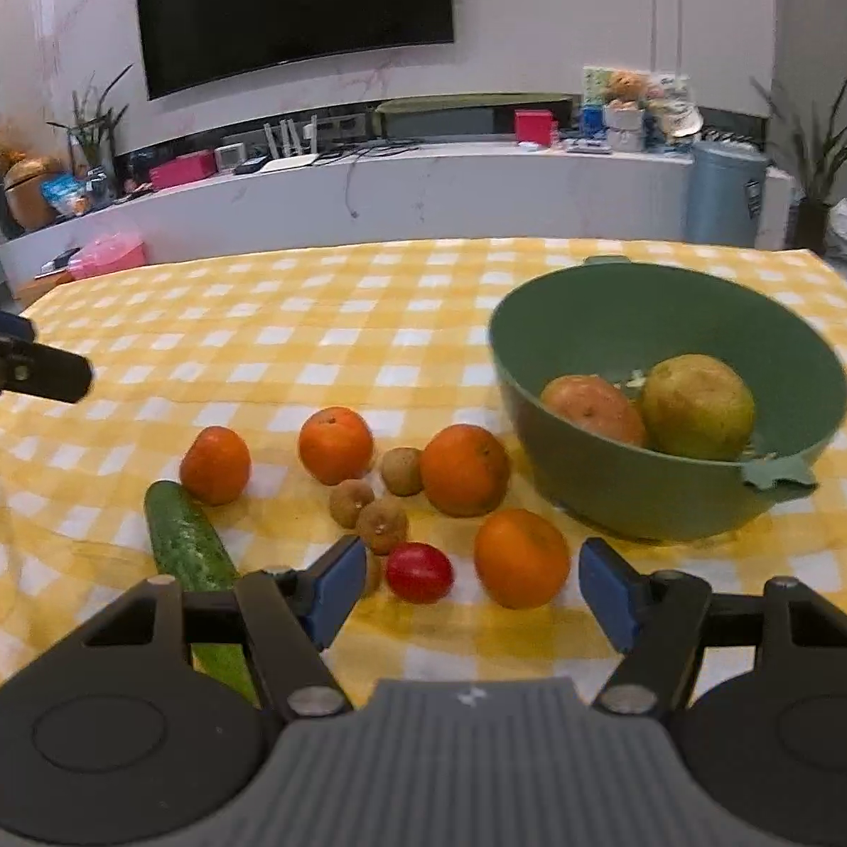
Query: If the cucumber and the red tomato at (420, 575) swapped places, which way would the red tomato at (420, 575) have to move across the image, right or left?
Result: left
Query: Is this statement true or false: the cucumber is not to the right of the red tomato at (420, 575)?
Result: true
